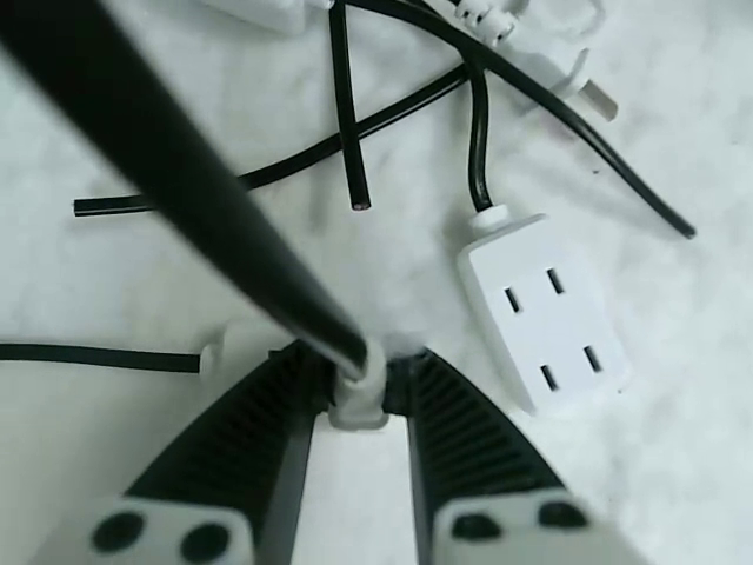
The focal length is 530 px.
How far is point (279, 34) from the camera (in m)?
0.158
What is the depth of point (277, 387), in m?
0.112
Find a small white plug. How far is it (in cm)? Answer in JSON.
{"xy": [357, 399], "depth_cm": 12.2}
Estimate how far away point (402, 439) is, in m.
0.150
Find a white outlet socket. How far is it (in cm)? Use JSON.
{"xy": [542, 312], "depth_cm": 13.8}
